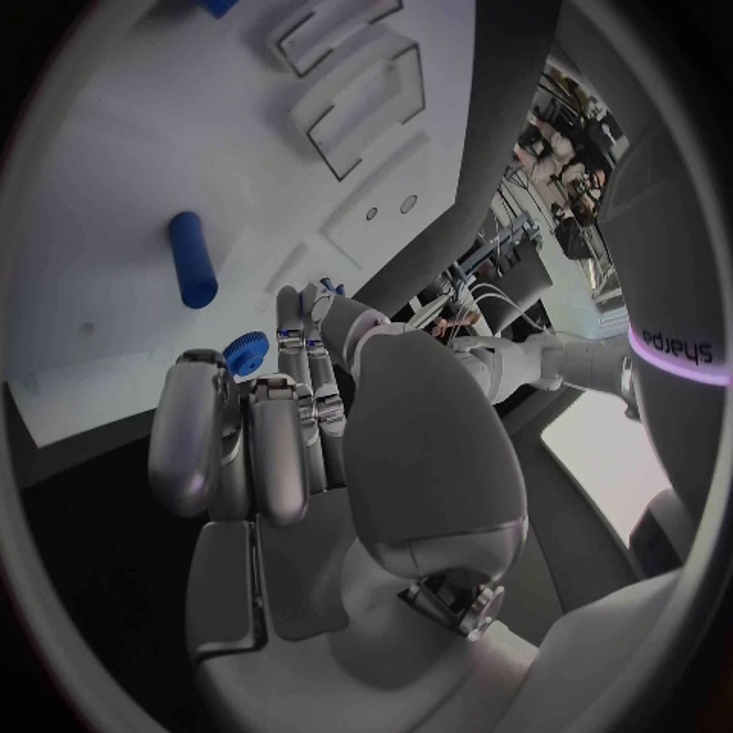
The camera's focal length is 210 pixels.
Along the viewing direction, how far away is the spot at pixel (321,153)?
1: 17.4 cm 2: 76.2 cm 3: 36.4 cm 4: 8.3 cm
4
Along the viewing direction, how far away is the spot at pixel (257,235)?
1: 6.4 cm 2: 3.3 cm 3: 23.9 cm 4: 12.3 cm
4
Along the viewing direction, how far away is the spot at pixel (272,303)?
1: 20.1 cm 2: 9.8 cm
1
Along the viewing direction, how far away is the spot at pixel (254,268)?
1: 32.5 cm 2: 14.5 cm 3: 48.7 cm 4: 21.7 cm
2
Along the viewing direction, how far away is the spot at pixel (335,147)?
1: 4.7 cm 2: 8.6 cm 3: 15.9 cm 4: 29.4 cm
2
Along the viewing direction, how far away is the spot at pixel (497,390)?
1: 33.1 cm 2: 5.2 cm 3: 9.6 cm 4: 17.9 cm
1
